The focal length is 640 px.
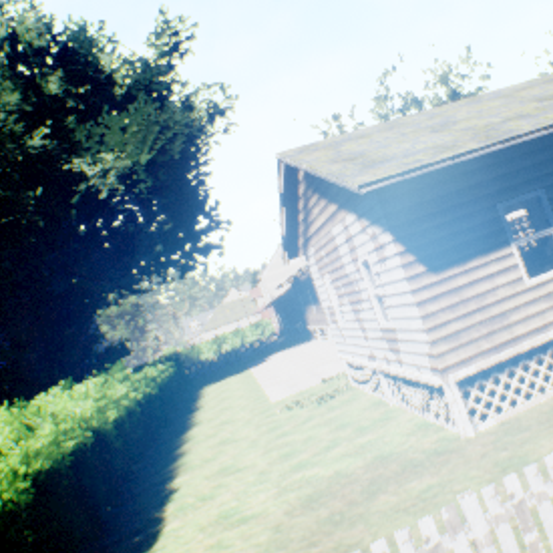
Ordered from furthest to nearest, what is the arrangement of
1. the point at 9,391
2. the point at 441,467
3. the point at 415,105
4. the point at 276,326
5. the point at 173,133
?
the point at 276,326 → the point at 415,105 → the point at 9,391 → the point at 173,133 → the point at 441,467

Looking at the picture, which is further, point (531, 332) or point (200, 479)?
point (200, 479)

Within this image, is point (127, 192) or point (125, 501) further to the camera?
point (127, 192)

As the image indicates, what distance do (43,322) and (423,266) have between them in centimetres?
3830

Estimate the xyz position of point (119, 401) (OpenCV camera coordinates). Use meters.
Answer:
(-4.67, 3.77, 22.13)

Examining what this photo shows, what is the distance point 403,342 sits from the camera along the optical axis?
12668 millimetres

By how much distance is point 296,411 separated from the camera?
20454mm

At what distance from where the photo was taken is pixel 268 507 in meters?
11.8

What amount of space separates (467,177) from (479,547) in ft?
24.7

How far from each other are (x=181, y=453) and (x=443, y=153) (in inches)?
562

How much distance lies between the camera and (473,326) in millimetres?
10995

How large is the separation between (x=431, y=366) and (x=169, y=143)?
2936 cm

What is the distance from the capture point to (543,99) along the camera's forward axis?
42.0 feet

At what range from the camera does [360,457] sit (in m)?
12.4

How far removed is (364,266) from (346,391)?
735 centimetres

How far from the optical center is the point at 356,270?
1450 centimetres

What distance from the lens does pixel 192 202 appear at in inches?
1733

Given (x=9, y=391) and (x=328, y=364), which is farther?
(x=9, y=391)

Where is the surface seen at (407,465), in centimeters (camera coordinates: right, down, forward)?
(221, 308, 1081)

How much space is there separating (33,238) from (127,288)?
9898mm

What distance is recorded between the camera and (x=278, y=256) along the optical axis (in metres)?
72.0

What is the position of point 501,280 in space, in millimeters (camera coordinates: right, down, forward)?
(4047, 80, 11090)

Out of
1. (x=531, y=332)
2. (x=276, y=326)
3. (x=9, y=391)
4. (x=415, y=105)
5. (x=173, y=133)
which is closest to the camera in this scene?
(x=531, y=332)
